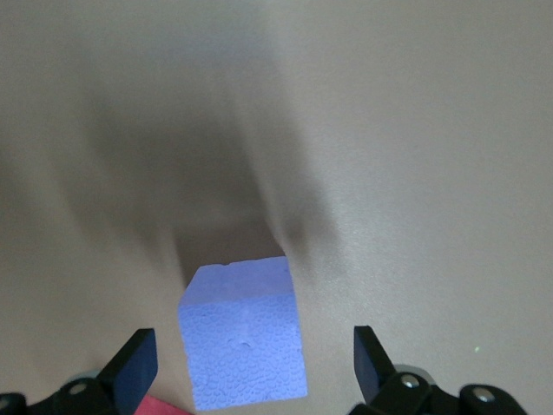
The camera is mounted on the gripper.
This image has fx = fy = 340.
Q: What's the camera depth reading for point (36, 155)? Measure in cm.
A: 20.8 centimeters
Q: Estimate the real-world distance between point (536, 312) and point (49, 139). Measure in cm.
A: 33.5 centimeters
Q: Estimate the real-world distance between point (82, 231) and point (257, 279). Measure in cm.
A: 12.1 centimeters
